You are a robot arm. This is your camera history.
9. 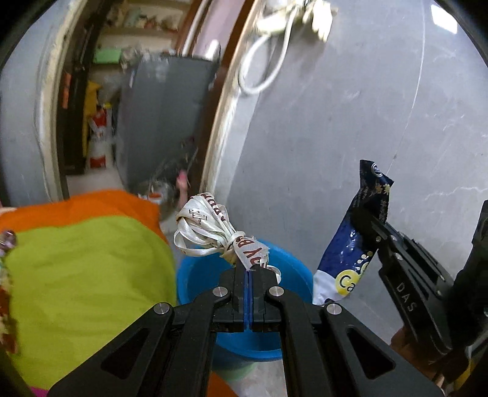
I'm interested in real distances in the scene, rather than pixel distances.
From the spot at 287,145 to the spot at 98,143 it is 135.4 centimetres.
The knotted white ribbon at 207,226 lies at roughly 13.0 centimetres from the camera.
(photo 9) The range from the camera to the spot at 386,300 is 41.4 centimetres.
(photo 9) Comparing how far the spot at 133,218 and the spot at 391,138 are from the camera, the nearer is the spot at 133,218.
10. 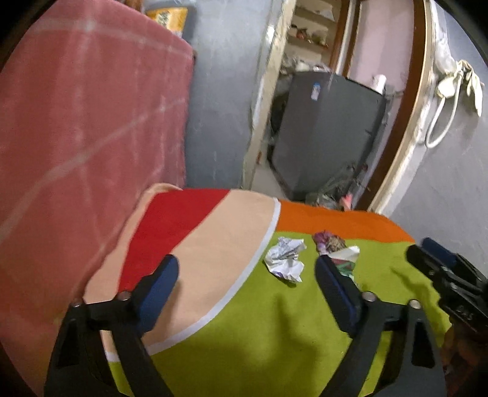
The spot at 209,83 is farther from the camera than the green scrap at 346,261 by 27.0 centimetres.
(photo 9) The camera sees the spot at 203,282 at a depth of 36.5 centimetres.
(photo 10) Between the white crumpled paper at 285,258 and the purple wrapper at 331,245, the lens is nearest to the white crumpled paper.
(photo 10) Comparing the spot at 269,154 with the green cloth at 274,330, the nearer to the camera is the green cloth at 274,330.
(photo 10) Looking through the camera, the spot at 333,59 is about 123.0 centimetres away.
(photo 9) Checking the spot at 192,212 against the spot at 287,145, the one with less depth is the spot at 192,212.
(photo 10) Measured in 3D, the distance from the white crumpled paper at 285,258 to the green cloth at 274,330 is 7.0 centimetres.
